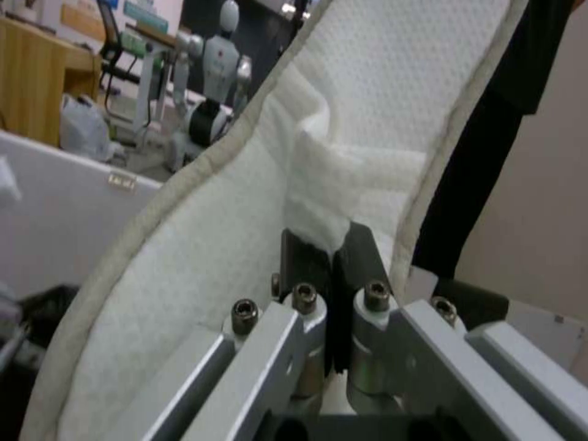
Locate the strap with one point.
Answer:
(334, 184)

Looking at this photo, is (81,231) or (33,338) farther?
(81,231)

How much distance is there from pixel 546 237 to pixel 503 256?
18.4 centimetres

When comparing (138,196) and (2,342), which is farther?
(138,196)

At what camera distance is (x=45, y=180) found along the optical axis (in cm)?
52.8

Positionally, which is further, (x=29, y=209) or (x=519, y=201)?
(x=519, y=201)

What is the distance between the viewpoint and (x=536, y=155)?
1348 millimetres

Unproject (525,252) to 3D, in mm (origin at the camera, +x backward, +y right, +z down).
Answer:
(-1318, 1023, 113)

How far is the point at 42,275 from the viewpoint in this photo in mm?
566

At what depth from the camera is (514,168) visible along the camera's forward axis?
4.683 ft

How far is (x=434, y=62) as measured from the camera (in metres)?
0.140

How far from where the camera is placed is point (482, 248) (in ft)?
4.953

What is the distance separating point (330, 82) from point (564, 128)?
1.599m

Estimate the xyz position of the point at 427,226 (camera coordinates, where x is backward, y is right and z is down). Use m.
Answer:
(-0.861, 0.383, 0.018)

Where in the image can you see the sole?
[202,264]

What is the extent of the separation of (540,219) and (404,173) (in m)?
1.532

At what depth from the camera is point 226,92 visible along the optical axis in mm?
2441

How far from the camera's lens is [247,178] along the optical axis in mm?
144

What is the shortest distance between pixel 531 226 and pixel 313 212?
5.190 ft
